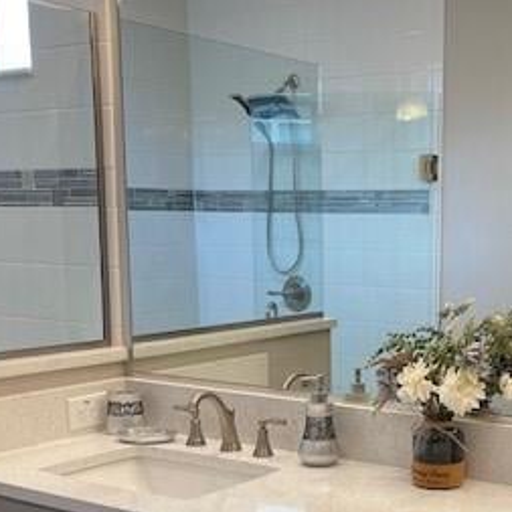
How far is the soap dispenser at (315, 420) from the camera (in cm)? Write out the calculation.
Edges: (302, 372), (323, 468)
Actual size ≈ 21.5 cm
Size in pixels = √((323 - 302)² + (468 - 372)²) = 98 px
Focal length ≈ 960 px
Depth = focal length · actual size / size in pixels = 960 · 21.5 / 98 = 210.6 cm
